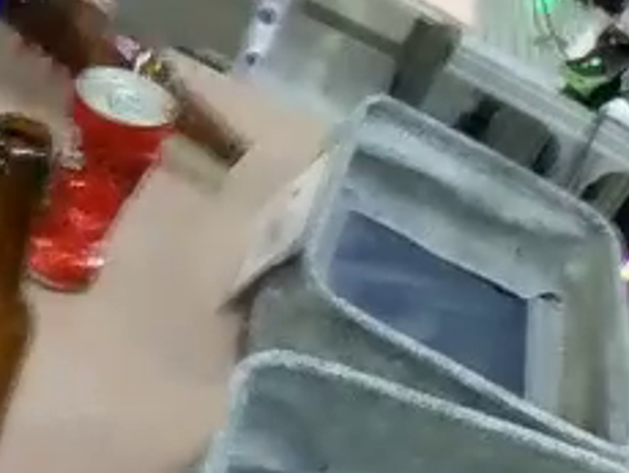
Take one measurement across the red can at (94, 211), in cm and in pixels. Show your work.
Physical size: about 12.8 cm
Edges: (74, 291), (132, 71)
Apparent size = sqrt((132 - 74)^2 + (291 - 71)^2) = 228 px
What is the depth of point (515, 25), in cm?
178.0
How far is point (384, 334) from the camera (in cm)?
51.1
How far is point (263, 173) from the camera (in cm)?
73.8
